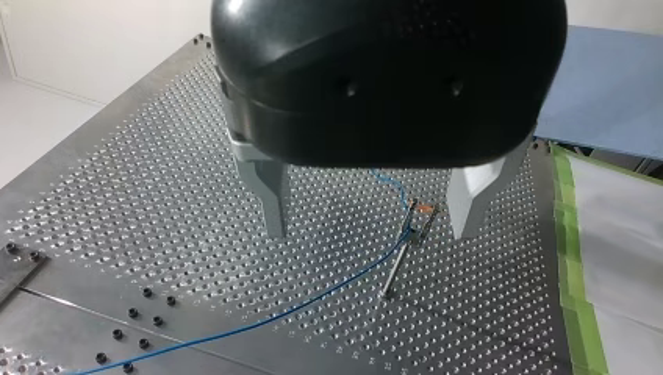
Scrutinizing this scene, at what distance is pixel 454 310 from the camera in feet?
2.109

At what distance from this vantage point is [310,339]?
565mm

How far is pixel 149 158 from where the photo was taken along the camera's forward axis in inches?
29.23

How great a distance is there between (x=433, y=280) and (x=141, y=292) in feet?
1.263

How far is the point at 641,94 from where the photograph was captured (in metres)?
1.083

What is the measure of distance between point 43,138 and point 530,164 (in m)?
1.695

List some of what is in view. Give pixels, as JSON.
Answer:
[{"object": "blue cable", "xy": [272, 317]}, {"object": "thin post", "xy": [402, 250]}]

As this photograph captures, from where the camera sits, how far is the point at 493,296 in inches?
26.59

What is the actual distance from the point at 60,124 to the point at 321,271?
5.384 ft

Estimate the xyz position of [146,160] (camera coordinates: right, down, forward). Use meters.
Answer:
(-0.296, -0.065, 0.739)

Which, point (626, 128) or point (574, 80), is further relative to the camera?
point (574, 80)

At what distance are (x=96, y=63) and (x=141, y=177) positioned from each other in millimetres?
1406

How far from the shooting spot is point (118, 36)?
175.1 centimetres

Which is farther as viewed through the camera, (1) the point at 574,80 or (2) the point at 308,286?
(1) the point at 574,80

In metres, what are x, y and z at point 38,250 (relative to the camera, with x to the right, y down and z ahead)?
(-0.361, 0.059, 0.577)

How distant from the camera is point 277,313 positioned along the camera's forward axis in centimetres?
58.2

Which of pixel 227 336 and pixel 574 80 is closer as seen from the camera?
pixel 227 336

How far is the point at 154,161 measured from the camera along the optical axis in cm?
73.8
